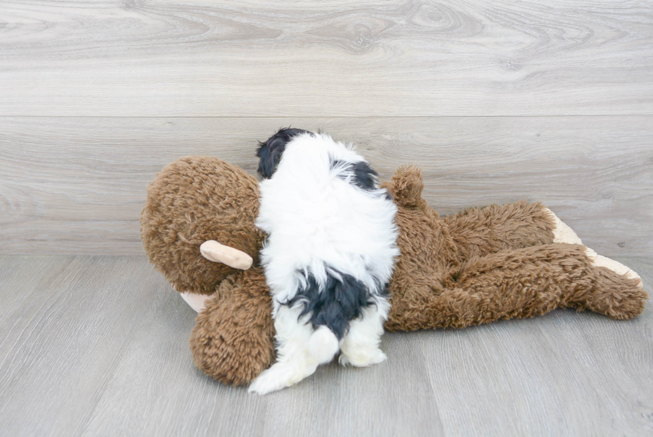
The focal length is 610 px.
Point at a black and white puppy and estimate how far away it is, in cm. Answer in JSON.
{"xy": [323, 255], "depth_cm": 70.5}
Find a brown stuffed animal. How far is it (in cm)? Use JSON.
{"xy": [420, 280], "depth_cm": 80.4}
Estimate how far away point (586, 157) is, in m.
0.944
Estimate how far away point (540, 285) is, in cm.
81.0
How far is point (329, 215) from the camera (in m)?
0.722
